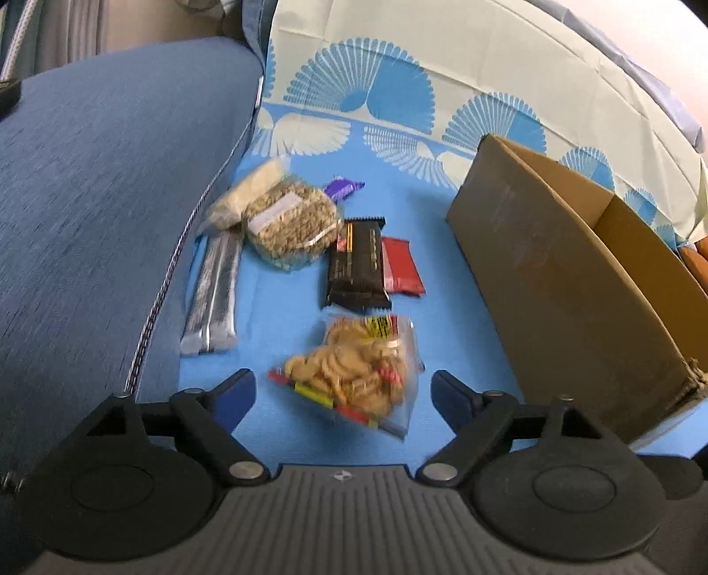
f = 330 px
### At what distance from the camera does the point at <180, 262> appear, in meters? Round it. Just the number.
0.22

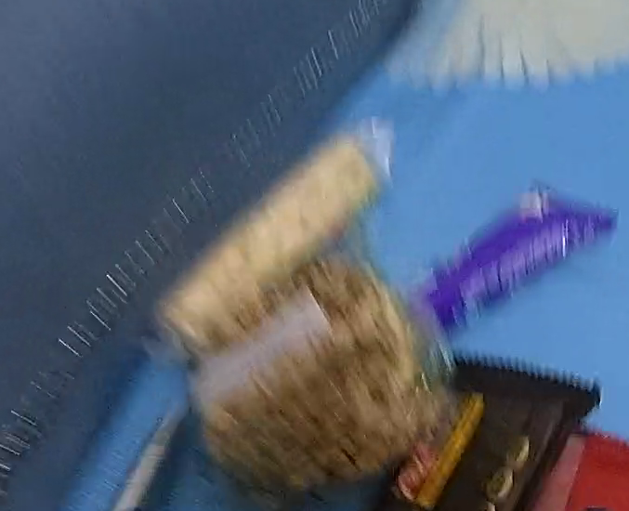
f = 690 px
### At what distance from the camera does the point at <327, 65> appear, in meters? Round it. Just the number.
0.36

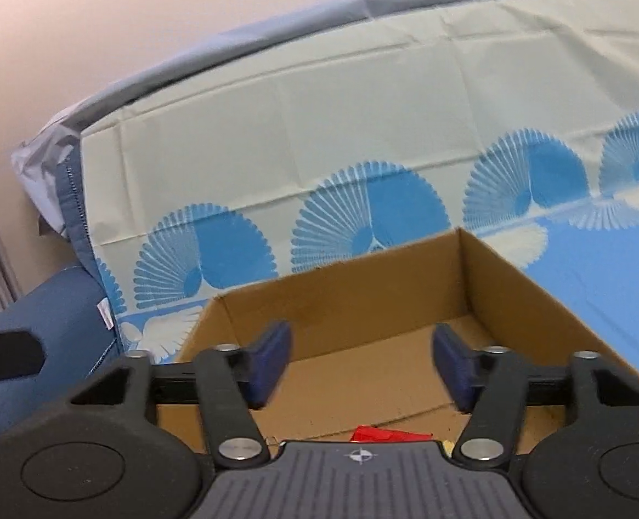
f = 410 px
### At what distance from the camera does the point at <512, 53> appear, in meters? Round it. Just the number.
0.63

